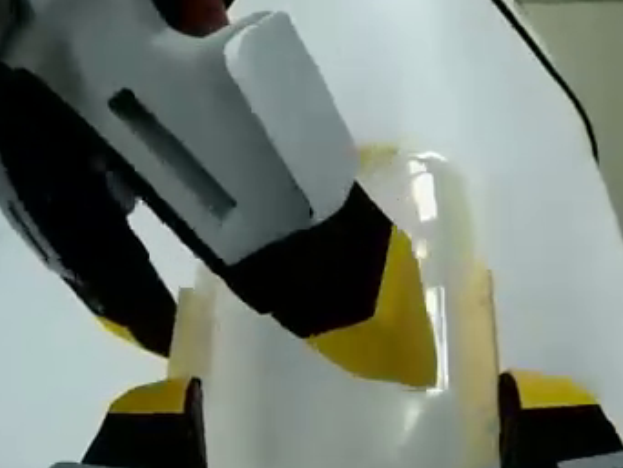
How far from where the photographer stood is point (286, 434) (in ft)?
0.610

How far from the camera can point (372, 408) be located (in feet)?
0.584

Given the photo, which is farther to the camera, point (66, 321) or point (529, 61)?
point (66, 321)

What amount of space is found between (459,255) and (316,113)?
0.161 m

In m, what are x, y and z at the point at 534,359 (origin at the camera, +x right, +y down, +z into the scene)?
(0.107, 0.064, 0.159)

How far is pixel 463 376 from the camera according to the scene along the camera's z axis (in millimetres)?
169

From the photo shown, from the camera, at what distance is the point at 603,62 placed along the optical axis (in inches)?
43.26

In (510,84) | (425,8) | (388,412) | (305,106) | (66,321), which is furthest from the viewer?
(425,8)

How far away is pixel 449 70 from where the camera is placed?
261mm

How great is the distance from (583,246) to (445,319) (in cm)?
8.8

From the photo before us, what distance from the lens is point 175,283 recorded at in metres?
0.254

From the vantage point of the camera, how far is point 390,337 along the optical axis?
0.245ft

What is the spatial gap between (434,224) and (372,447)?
0.125m

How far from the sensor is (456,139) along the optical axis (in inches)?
9.12

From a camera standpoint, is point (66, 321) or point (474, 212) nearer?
point (474, 212)

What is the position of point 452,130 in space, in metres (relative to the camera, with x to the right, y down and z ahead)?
(0.092, -0.068, 0.236)

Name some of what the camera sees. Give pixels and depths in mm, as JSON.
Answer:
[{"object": "white table", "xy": [485, 110], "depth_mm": 234}]

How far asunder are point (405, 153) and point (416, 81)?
7.3 centimetres
